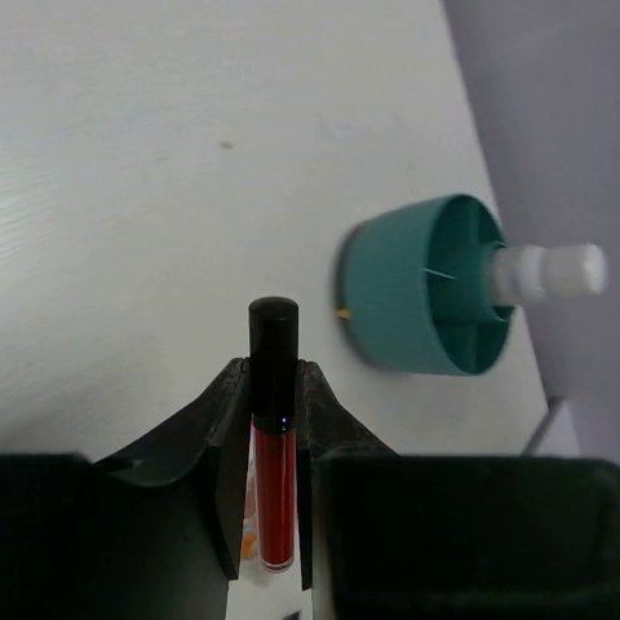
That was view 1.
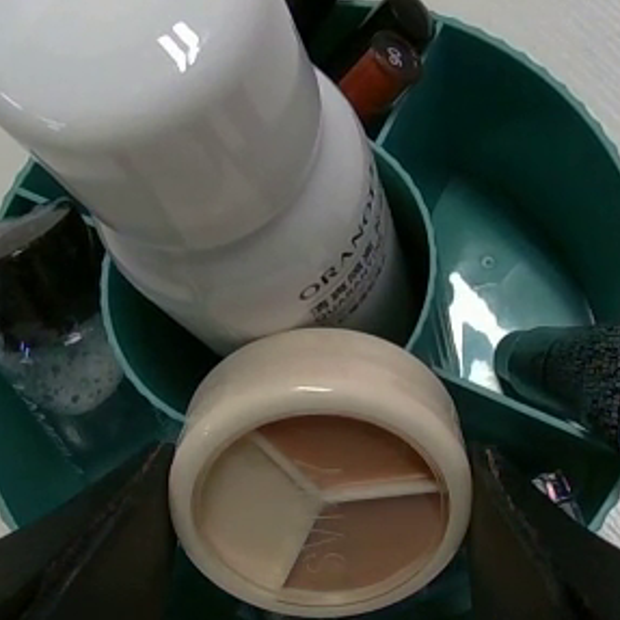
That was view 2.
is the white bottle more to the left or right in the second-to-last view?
Right.
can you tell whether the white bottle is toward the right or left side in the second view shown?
Left.
